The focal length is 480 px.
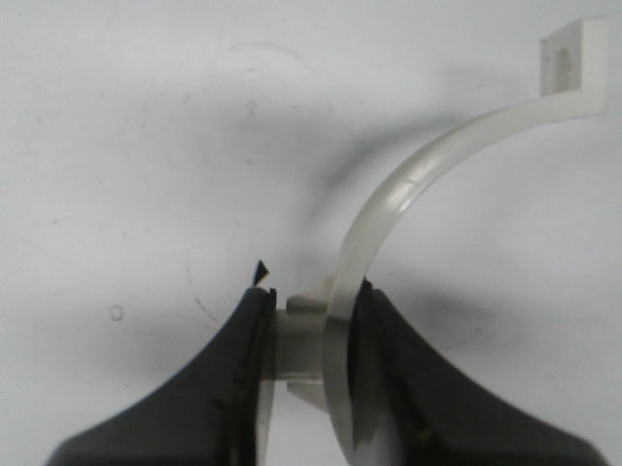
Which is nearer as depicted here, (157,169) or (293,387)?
(293,387)

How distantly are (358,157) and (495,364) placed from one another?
0.298 feet

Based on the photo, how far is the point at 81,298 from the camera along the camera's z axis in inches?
6.37

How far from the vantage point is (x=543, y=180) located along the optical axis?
0.169 meters

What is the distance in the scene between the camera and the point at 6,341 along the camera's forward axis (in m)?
0.162

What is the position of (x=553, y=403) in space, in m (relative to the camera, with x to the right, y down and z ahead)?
(0.090, 0.071, 0.178)

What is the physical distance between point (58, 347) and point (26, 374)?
0.048 ft

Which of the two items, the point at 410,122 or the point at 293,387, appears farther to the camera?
the point at 410,122

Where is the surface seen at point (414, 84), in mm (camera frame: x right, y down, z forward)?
(35, -43, 162)

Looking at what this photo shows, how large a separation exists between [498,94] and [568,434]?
0.125m

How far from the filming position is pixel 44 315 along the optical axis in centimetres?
16.2

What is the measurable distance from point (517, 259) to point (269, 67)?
110 mm

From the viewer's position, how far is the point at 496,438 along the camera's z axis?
62mm

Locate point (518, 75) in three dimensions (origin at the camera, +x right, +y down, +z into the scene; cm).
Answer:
(7.1, -4.7, 16.4)

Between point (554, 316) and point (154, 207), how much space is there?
14.7 cm

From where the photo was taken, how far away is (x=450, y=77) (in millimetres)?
163

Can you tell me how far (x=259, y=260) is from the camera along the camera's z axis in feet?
0.541

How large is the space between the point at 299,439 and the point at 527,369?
8.7cm

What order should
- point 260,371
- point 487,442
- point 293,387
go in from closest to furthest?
1. point 487,442
2. point 260,371
3. point 293,387

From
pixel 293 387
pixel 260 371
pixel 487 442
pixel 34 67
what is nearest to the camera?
pixel 487 442

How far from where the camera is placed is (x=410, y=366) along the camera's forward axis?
0.271 feet

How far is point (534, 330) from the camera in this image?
0.175 m

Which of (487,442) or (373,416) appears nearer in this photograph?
(487,442)
